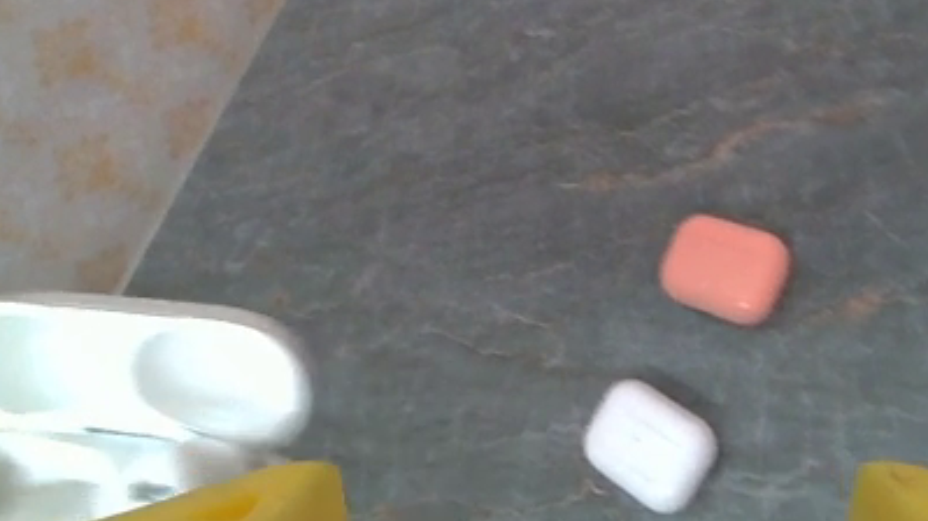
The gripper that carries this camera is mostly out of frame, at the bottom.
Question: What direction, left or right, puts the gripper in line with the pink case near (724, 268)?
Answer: right

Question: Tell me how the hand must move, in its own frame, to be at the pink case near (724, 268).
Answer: 6.0 centimetres right / 15.7 centimetres down / 28.8 centimetres forward

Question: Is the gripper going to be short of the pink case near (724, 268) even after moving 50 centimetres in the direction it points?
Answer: nope

